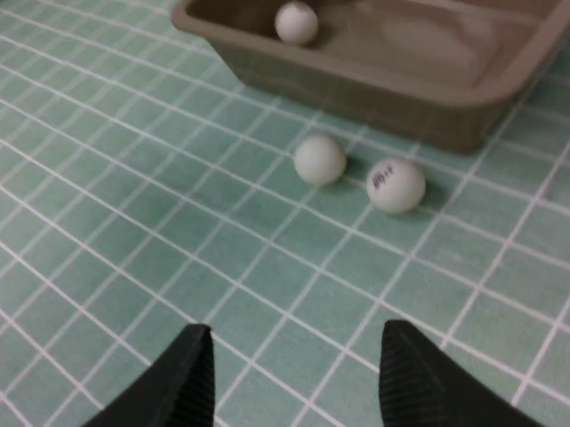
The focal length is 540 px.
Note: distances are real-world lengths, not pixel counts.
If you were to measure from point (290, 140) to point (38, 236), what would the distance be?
24.3cm

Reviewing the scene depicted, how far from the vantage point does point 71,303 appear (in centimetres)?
42.8

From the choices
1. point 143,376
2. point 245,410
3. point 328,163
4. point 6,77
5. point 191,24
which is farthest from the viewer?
point 6,77

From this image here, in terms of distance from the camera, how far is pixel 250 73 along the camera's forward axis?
19.49 inches

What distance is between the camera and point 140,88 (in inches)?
23.37

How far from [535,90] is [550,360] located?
0.236 meters

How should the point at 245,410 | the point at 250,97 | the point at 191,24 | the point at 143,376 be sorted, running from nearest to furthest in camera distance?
the point at 143,376 → the point at 245,410 → the point at 191,24 → the point at 250,97

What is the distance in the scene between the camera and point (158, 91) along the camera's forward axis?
1.908 feet

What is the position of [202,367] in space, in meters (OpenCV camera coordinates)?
(-0.016, 0.029, 0.101)

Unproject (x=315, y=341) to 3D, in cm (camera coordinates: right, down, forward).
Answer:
(2.0, 8.5, 35.7)

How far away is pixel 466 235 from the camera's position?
0.379 metres

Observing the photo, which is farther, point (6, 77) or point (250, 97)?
point (6, 77)

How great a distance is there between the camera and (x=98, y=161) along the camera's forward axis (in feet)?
1.748

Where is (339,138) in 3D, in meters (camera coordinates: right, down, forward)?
(0.047, -0.065, 0.467)

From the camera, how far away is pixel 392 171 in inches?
14.97

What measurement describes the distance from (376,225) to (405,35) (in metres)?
0.225

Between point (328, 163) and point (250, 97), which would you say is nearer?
point (328, 163)

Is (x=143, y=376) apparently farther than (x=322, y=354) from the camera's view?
No

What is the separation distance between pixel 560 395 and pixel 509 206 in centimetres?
13.6

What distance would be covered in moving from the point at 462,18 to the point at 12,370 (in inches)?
19.56

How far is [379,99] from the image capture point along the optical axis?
1.308 feet

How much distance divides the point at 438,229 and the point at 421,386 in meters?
0.310

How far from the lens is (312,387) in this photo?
33.8 centimetres
